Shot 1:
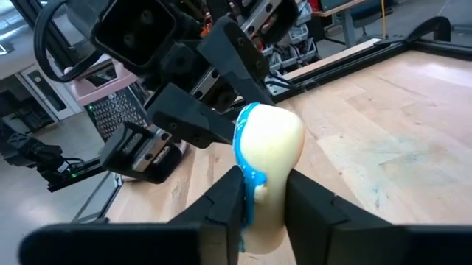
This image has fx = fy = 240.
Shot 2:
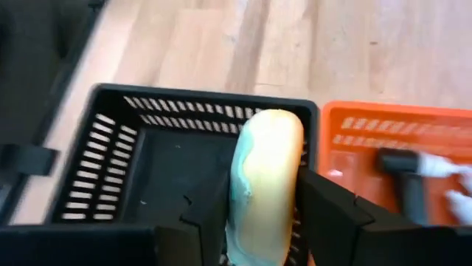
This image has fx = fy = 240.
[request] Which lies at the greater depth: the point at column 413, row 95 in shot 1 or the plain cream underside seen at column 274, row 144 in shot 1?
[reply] the point at column 413, row 95 in shot 1
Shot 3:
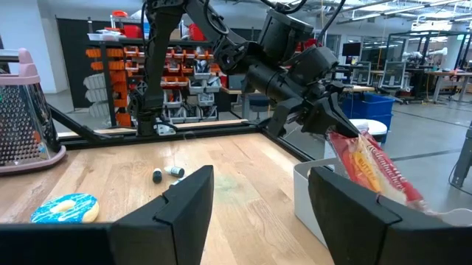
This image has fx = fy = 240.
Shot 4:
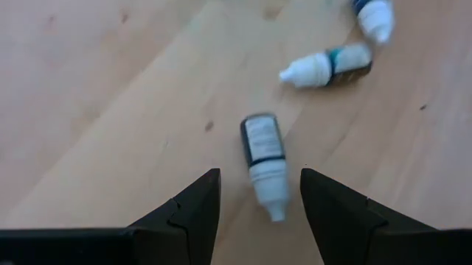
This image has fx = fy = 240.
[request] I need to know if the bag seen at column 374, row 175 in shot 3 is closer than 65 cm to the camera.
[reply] yes
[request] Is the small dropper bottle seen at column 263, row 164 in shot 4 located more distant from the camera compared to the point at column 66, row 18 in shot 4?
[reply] no
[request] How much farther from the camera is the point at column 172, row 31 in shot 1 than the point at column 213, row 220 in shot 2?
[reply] 8.5 cm
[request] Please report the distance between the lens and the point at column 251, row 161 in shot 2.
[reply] 9.1 cm
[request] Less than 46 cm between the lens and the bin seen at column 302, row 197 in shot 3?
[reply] yes
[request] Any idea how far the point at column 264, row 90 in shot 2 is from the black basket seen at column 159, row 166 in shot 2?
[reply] 10.9 cm
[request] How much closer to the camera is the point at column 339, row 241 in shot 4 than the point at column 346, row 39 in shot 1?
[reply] 211.9 cm
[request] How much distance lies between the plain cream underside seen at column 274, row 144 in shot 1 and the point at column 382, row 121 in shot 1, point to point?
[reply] 34.5 cm
